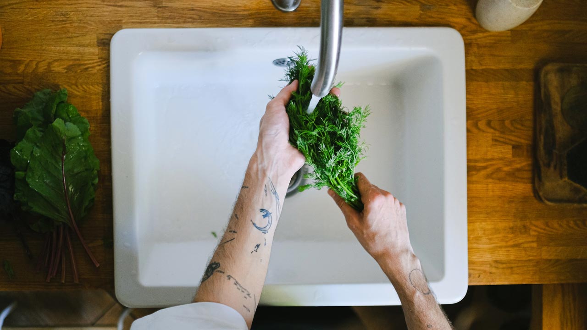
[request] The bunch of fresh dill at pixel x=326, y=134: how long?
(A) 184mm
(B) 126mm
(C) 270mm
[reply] (C) 270mm
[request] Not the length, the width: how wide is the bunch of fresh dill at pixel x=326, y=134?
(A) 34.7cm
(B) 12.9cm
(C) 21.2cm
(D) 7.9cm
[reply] (B) 12.9cm
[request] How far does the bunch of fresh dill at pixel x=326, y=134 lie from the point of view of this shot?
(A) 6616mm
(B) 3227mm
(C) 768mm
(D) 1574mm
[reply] (C) 768mm
